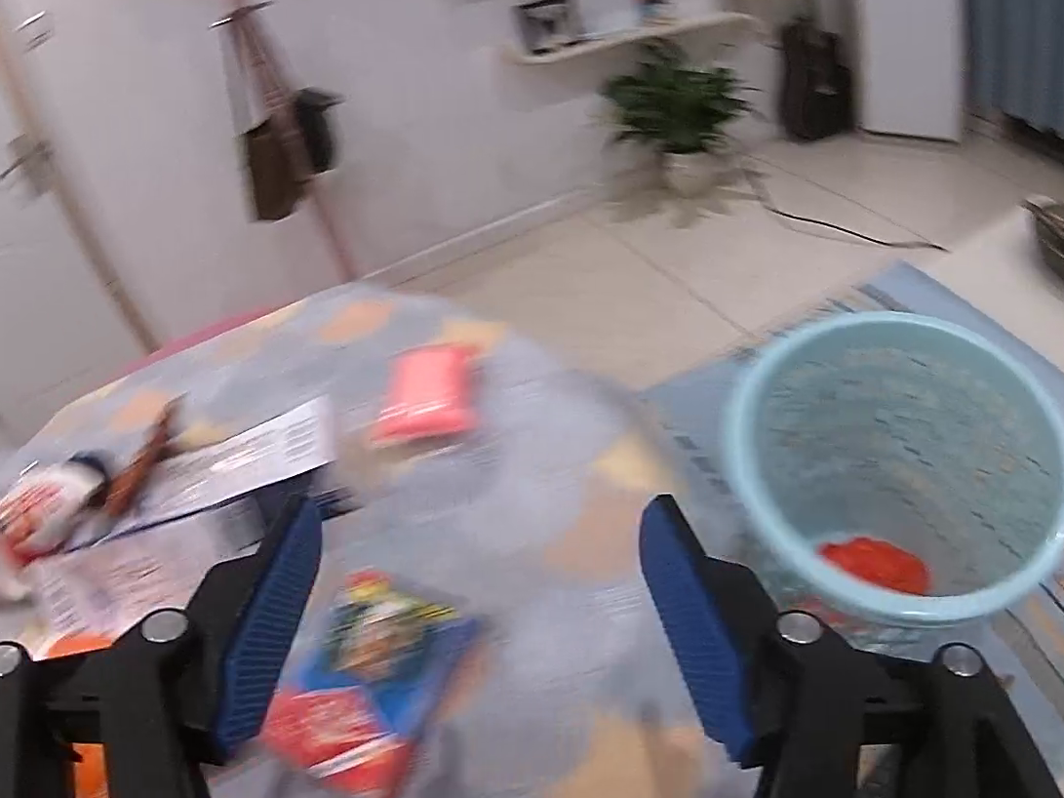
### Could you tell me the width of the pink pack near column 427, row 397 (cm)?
about 5.1cm

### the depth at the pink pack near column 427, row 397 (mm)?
about 311mm

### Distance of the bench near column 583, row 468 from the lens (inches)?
about 10.8in

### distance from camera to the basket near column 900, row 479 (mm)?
about 446mm

